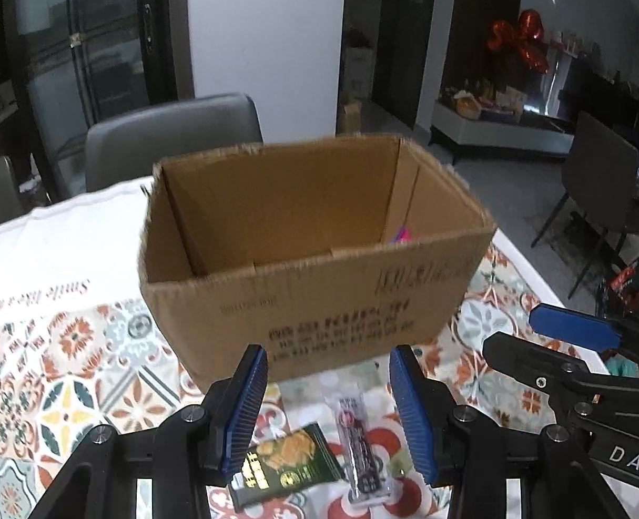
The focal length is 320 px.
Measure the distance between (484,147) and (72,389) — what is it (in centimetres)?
268.9

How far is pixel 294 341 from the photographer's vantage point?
22.0 cm

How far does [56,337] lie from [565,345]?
1.993ft

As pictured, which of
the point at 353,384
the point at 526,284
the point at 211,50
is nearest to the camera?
the point at 353,384

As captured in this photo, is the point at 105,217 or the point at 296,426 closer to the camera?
the point at 296,426

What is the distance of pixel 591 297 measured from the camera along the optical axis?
1.256 meters

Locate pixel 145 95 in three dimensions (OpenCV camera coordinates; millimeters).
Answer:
(-737, -697, 1096)

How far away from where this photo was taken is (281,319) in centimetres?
19.6

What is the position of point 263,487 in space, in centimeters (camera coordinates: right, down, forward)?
(-4.3, 16.8, 19.4)

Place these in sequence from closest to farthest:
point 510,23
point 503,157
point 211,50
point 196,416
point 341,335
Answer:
point 196,416
point 341,335
point 211,50
point 510,23
point 503,157

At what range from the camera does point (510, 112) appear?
6.424 feet

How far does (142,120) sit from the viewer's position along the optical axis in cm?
52.2

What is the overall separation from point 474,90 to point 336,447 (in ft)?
8.647

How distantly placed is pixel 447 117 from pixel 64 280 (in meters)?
2.406

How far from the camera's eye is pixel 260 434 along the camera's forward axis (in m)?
0.237

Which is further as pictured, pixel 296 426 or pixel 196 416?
pixel 296 426

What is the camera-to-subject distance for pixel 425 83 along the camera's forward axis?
228.5cm

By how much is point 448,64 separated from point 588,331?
251.3 cm

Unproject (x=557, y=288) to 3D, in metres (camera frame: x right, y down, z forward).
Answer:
(1.203, 0.139, 1.314)

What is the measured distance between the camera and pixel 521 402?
0.823 feet

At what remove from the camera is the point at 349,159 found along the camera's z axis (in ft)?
0.968

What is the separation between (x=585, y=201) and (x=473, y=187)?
914 mm

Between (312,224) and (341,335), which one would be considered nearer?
(341,335)
